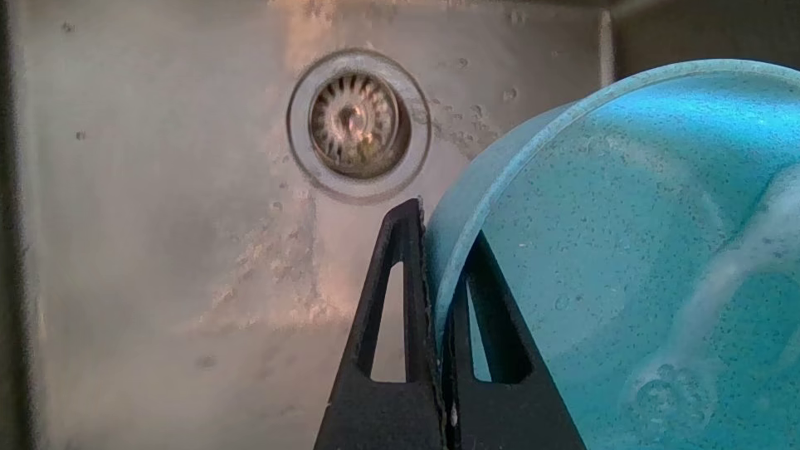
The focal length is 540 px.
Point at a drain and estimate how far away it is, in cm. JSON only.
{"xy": [358, 128], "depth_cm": 42.2}
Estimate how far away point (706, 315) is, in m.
0.174
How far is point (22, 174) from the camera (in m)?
0.347
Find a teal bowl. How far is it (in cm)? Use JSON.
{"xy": [683, 205], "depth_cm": 16.8}
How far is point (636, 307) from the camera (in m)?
0.178
